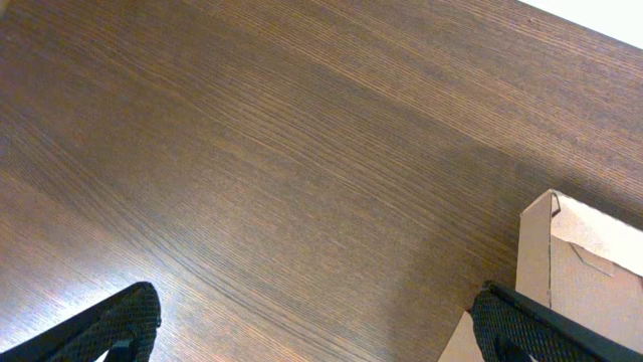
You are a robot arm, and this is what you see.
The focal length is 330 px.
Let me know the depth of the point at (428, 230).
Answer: 13.1in, roughly.
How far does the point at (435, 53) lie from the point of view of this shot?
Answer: Roughly 13.6in from the viewpoint.
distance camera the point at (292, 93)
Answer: Looks like 14.2in.
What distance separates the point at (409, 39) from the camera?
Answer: It's roughly 13.8in from the lens.
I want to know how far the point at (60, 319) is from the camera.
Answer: Depth: 14.7in.
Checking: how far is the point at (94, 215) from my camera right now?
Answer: The depth is 14.9in.
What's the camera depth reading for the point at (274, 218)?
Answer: The point at (274, 218) sits about 13.9in away.
